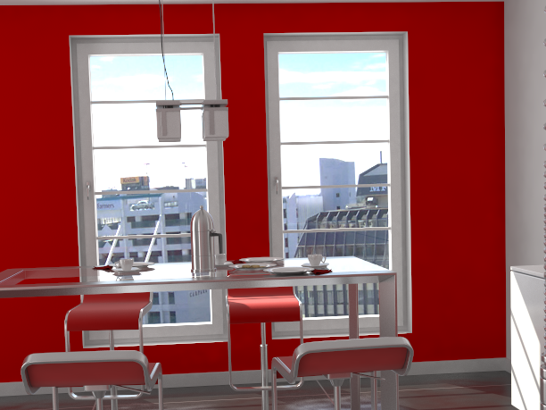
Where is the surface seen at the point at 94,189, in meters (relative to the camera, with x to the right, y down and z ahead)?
(-1.23, -0.10, 5.43)

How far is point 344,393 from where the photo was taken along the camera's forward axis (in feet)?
16.8

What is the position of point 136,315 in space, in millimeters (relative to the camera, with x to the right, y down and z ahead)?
(-709, 572, 4055)

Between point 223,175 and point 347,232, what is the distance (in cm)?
98

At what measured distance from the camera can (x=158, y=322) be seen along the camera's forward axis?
5.51 m

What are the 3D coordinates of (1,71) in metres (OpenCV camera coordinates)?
(-1.80, -0.88, 5.24)

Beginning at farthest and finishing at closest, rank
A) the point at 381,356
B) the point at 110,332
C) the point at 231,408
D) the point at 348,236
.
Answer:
the point at 348,236
the point at 231,408
the point at 110,332
the point at 381,356

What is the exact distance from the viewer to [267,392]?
4.34 m

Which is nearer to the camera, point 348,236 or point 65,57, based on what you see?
point 65,57

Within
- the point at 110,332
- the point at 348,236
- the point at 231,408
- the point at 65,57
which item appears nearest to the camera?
the point at 110,332

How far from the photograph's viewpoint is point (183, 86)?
5.50m

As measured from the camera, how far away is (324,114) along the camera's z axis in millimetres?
5621

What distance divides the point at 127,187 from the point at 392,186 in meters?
1.88

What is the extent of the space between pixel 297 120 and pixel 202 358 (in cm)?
179

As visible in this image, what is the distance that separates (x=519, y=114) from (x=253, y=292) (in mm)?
2273

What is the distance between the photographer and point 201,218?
11.2ft

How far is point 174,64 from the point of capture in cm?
549

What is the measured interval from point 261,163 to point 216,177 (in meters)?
0.34

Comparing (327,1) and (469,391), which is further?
(327,1)

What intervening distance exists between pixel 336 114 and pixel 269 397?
2.02 meters

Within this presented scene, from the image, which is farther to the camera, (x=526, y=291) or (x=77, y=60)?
(x=77, y=60)

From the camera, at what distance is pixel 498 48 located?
18.5 ft

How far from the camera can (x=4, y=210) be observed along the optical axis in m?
5.25
